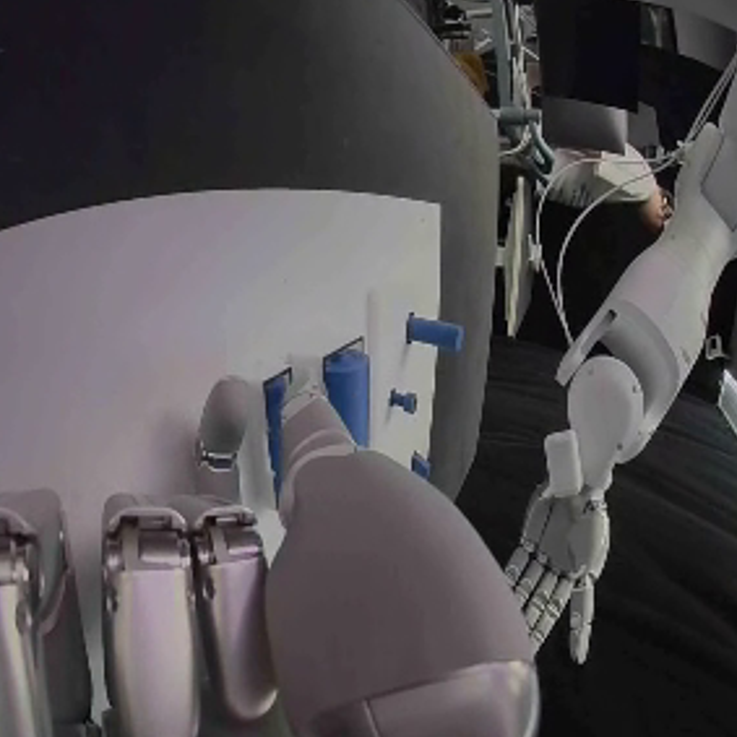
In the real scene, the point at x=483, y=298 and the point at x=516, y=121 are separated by 63.7 centimetres, point to point.
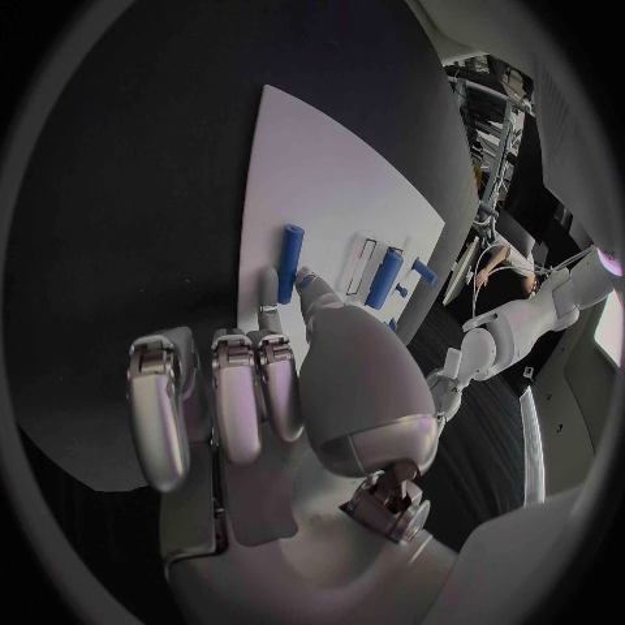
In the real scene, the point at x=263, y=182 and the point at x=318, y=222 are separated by 5.3 centimetres, point to point.
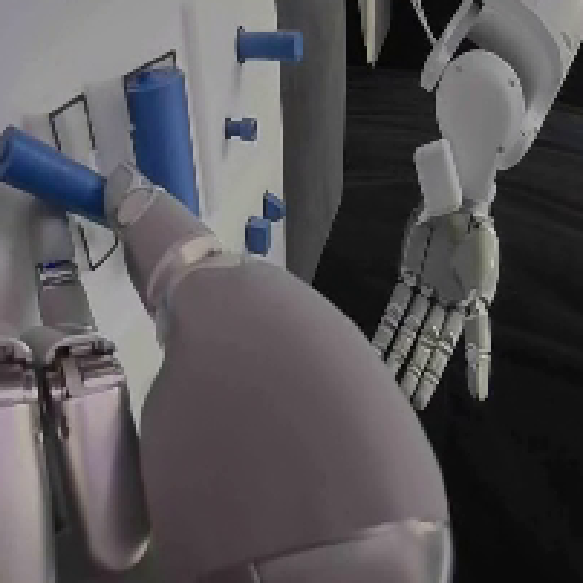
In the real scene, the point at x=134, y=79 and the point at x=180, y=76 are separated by 2.0 centimetres, point to point.
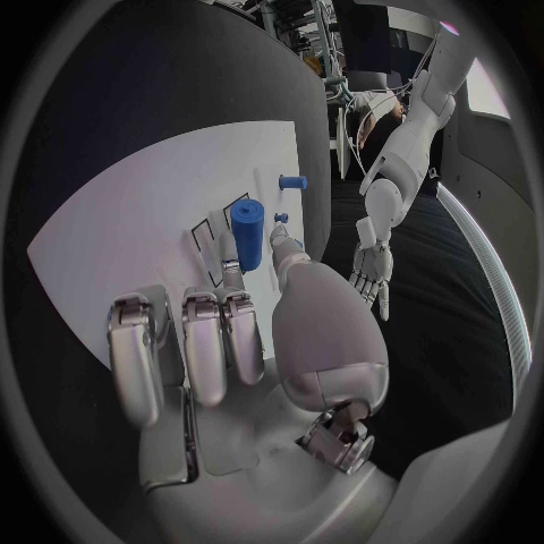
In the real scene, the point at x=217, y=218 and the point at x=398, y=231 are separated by 176.2 centimetres, point to point.
